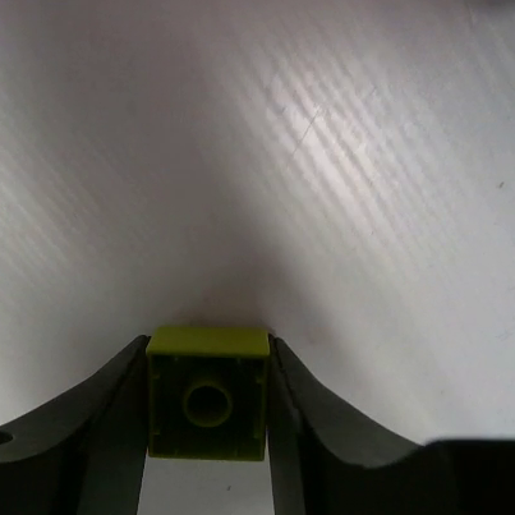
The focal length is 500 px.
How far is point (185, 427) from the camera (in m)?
0.13
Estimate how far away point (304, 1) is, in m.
0.12
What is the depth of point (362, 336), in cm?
14.8
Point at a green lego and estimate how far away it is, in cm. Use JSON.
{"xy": [207, 369], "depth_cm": 12.9}
